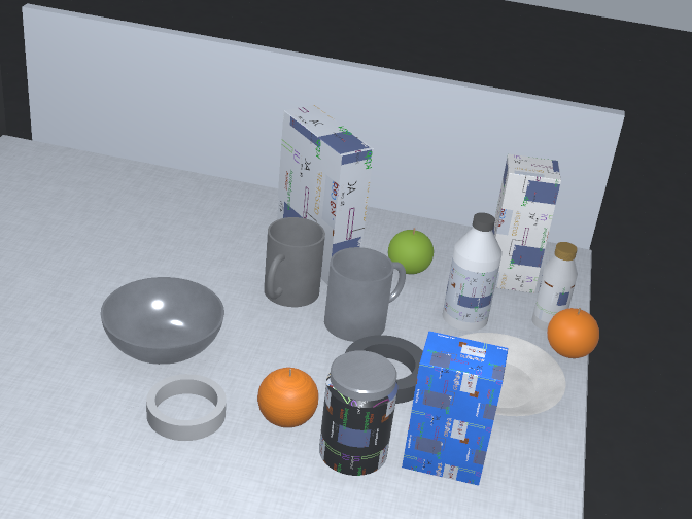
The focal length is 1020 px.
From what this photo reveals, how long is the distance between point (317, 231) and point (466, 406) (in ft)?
1.409

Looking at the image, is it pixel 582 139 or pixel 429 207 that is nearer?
pixel 582 139

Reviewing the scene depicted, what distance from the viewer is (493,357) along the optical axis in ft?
3.796

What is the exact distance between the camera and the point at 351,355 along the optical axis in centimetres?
118.5

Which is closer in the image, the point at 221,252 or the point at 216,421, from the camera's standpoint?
the point at 216,421

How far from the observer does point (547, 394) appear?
134.5cm

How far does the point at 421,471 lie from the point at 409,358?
199 mm

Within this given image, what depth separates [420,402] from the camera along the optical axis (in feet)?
3.821

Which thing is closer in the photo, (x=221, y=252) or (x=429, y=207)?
(x=221, y=252)

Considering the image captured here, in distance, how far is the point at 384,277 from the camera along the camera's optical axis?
1385mm

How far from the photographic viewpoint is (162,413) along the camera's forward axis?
48.41 inches

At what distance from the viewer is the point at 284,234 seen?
150.0 centimetres

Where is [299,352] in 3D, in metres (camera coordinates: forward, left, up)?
(1.392, 0.064, -0.127)

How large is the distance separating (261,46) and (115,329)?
0.662 metres

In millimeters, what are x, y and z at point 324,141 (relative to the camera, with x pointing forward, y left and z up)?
(1445, 30, 167)

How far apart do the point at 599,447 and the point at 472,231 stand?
55.38 inches

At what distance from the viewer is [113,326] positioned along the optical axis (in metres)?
1.361
